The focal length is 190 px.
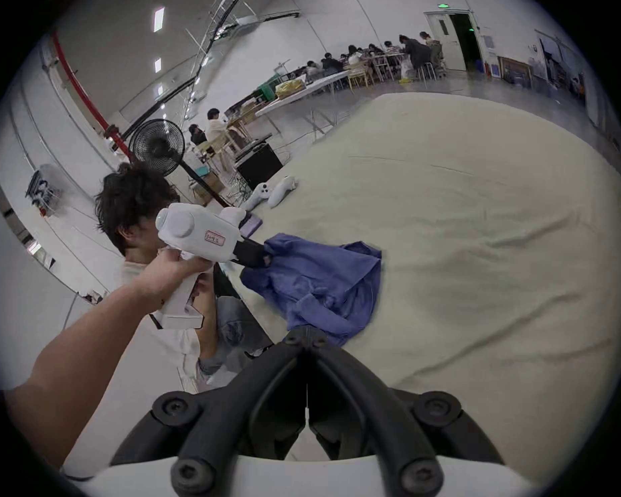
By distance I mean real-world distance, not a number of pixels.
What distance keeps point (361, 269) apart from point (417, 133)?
1.949ft

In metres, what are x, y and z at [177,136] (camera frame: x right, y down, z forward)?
(-0.701, -0.602, 0.734)

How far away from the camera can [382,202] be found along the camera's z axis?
1.396 ft

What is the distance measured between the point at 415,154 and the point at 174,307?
27.18 inches

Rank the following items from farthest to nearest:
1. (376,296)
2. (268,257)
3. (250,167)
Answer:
(250,167)
(268,257)
(376,296)

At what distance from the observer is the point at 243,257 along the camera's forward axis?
0.303 meters

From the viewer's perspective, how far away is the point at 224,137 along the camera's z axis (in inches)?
112.78

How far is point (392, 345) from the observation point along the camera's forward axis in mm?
248

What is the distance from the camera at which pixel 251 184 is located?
161.5 centimetres

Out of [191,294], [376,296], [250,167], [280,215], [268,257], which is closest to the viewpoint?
[191,294]

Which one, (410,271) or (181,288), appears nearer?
(181,288)

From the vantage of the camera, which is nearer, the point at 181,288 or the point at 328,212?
the point at 181,288

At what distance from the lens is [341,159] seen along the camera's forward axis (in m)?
0.629

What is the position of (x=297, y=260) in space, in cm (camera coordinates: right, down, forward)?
(-2.6, 2.3, 37.2)

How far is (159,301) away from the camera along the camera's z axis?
20.6cm

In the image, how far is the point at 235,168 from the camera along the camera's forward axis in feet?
4.945

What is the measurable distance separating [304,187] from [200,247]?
0.457 metres

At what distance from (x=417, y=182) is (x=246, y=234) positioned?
0.517 meters

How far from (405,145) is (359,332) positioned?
1.933 feet

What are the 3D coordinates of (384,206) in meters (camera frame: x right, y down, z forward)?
(0.173, -0.099, 0.417)

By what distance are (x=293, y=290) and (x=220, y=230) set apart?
6.63 inches

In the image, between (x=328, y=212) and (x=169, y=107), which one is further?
(x=169, y=107)

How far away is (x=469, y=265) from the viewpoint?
0.831 ft
